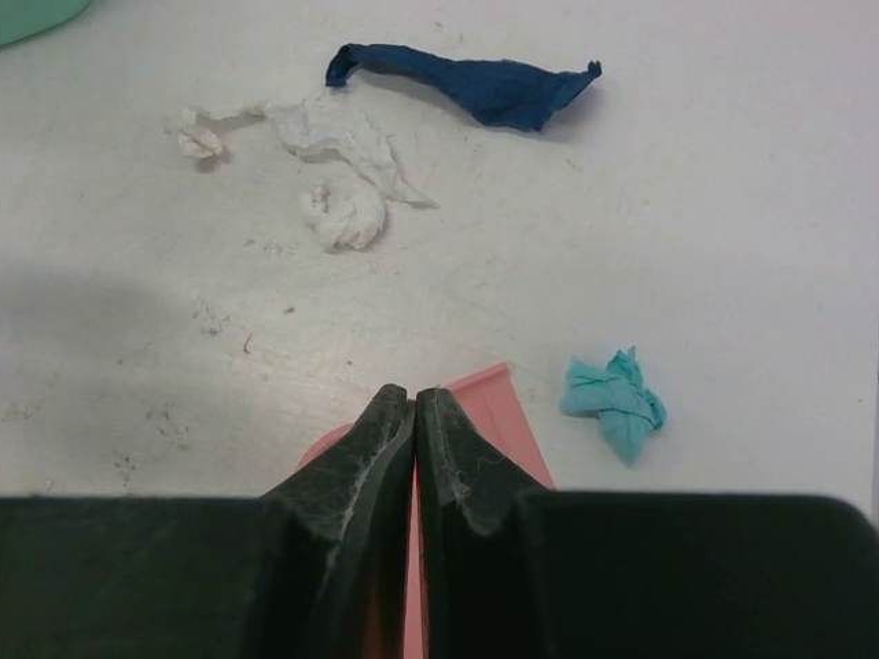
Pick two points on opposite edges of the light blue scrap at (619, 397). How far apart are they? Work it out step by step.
Actual size: about 5.4 cm
Edges: (572, 359), (660, 430)
Size in pixels = sqrt((660 - 572)^2 + (430 - 359)^2) = 113 px
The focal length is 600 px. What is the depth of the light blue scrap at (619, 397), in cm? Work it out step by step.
Distance from the camera = focal length * actual size / size in pixels = 600 * 5.4 / 113 = 28.7 cm
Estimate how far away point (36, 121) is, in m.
0.342
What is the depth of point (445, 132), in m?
0.343
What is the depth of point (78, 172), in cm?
33.4
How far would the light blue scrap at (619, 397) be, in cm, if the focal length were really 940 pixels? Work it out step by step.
Distance from the camera = focal length * actual size / size in pixels = 940 * 5.4 / 113 = 44.9 cm
